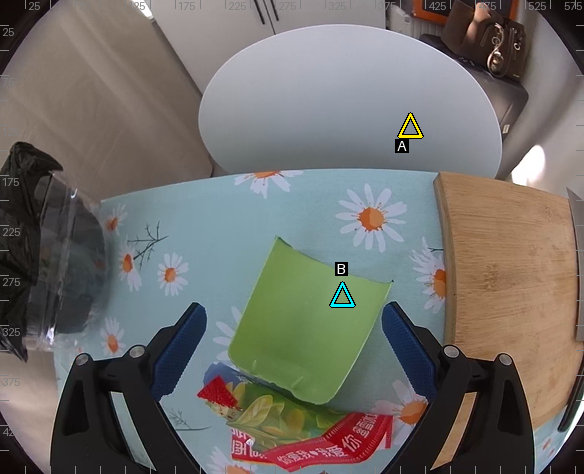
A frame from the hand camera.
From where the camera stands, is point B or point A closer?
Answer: Point B
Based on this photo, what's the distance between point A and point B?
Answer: 8.0 in
